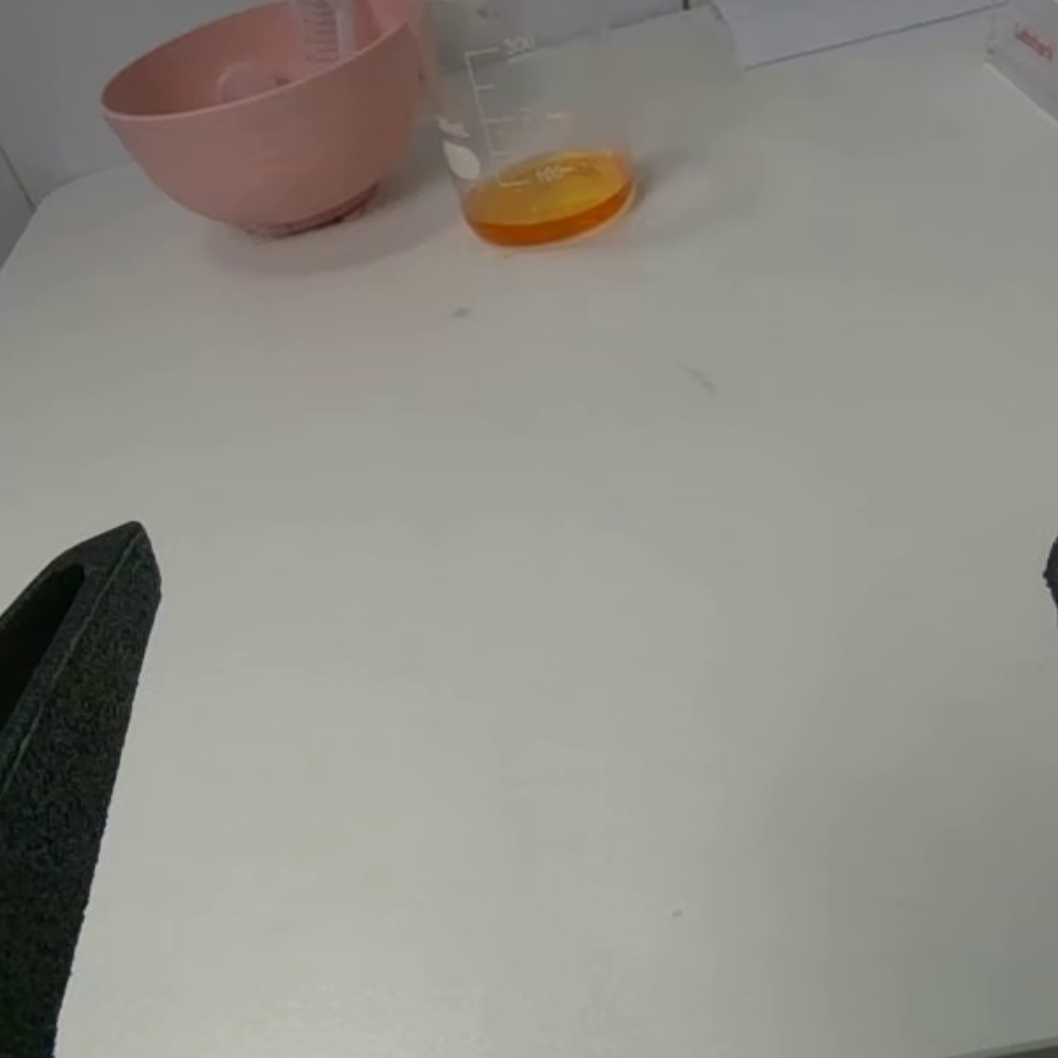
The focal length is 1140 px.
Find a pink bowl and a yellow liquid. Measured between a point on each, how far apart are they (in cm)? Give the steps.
Pink bowl: at (270, 162), depth ≈ 47.8 cm
Yellow liquid: at (558, 192), depth ≈ 45.9 cm
Offset across the image ≈ 12.3 cm
Depth offset = 47.8 − 45.9 = 1.9 cm
Total distance = √(offset across the image² + depth offset²) = √(12.3² + 1.9²) = 12.4 cm
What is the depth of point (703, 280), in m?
0.409
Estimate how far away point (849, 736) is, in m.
0.262
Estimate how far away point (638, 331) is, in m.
0.397
